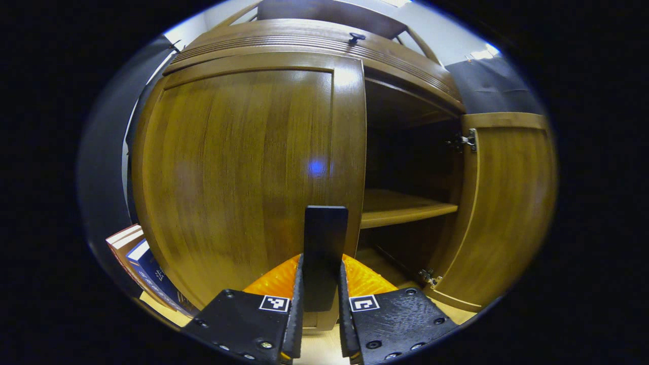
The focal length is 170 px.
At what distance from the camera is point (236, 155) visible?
135 millimetres

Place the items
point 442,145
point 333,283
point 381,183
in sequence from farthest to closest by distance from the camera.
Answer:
1. point 381,183
2. point 442,145
3. point 333,283

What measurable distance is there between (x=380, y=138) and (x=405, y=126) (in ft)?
0.472

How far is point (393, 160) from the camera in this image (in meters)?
0.484

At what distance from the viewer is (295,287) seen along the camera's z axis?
3.35 inches

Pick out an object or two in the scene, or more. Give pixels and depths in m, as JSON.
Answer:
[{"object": "black upright handle", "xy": [326, 228], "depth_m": 0.130}]

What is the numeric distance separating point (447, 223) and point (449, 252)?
0.245 ft

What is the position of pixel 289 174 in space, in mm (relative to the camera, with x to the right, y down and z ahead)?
(-29, -11, 146)

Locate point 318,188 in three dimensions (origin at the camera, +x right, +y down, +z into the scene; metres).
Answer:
(-0.003, 0.005, 0.149)

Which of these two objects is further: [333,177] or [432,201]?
[432,201]

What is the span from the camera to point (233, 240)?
146 mm

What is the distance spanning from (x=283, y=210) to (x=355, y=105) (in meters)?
0.136

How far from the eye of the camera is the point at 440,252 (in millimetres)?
267

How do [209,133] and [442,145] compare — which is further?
[442,145]

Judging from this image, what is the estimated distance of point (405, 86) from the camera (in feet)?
0.581

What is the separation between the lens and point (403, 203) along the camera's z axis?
28.1 centimetres

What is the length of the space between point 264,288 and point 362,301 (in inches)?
2.44

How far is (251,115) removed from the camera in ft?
0.433
